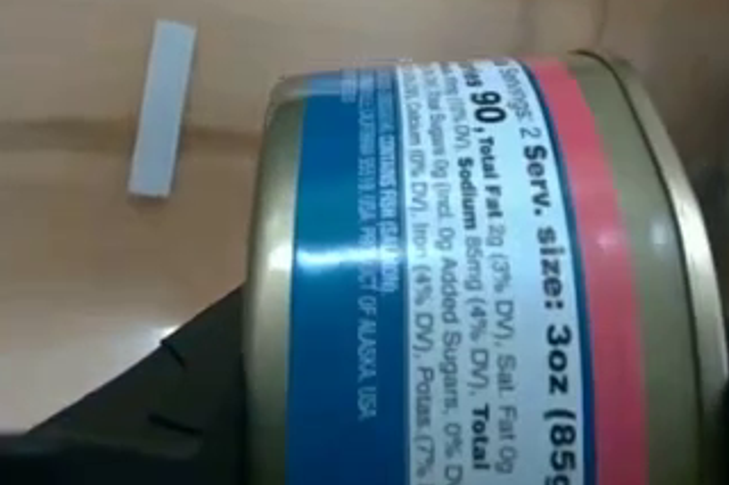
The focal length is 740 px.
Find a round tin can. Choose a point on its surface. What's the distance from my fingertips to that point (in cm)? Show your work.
Where the fingertips would meet: at (450, 279), depth ≈ 11.0 cm
Round tin can: at (484, 333), depth ≈ 6.6 cm
Ahead = object depth − fingertip depth = 6.6 − 11.0 = -4.4 cm
Right of the fingertips ≈ -0.1 cm
Down from the fingertips ≈ -0.3 cm
Distance = √(ahead² + right² + down²) = √((-4.4)² + (-0.1)² + (-0.3)²) = 4.4 cm
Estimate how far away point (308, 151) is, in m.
0.08
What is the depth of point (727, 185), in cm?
17.8
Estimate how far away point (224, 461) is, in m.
0.06
